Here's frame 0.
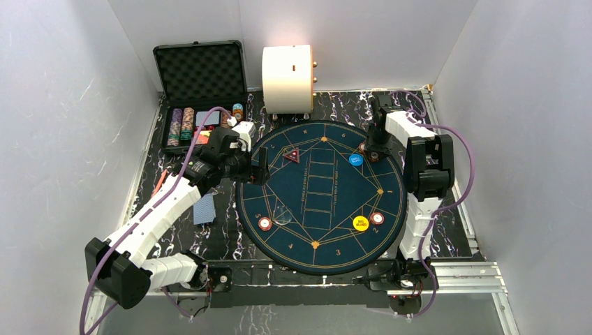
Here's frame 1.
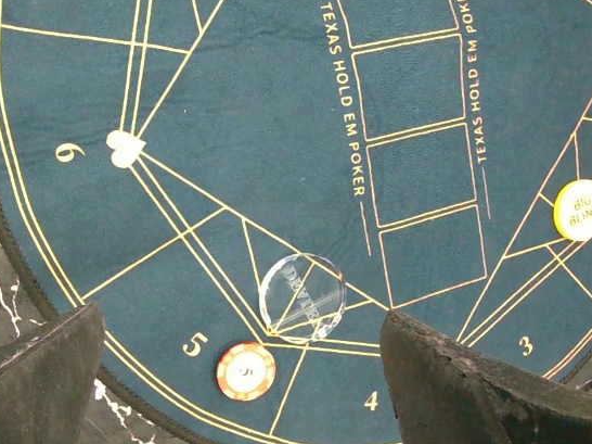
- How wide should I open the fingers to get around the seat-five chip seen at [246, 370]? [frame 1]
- Roughly 4.3 centimetres
